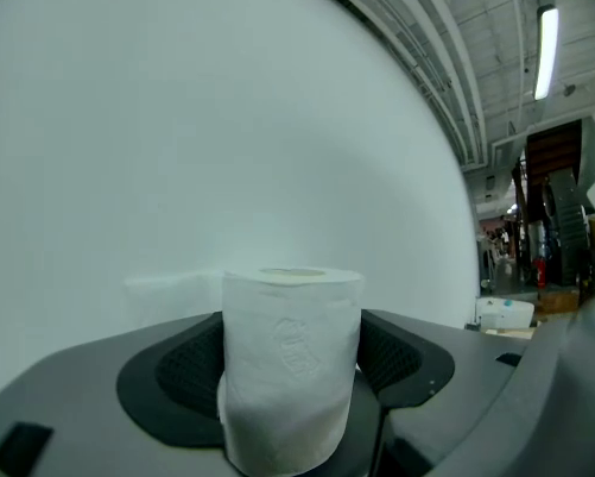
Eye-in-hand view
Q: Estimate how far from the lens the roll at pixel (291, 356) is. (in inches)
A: About 2.6 in.
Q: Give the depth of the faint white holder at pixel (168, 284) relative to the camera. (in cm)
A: It's roughly 9.9 cm from the lens.
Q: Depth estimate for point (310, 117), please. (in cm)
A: Point (310, 117) sits about 19.6 cm away.
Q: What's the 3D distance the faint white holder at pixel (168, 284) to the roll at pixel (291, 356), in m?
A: Roughly 0.089 m.
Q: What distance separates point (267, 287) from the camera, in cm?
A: Its depth is about 6.6 cm.
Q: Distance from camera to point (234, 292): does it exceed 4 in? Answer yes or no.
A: No.
